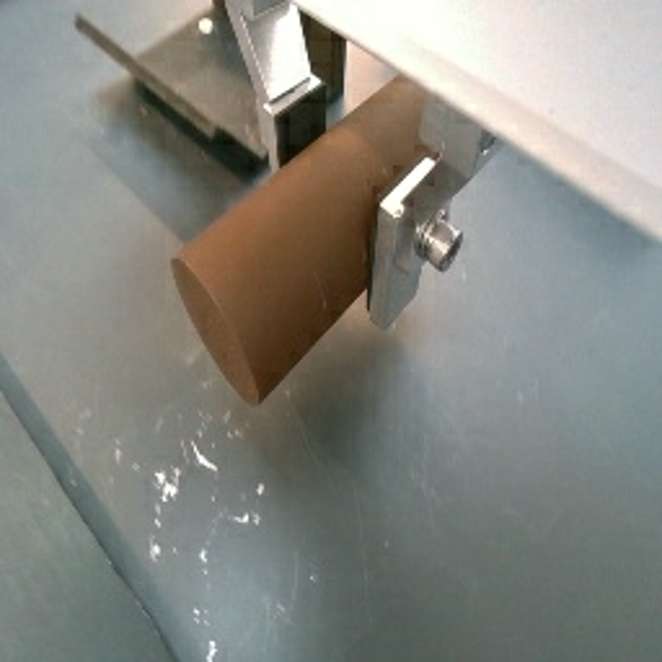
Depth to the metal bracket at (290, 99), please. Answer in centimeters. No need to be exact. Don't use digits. thirteen centimetres
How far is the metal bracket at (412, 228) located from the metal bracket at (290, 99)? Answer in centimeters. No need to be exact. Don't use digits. five centimetres
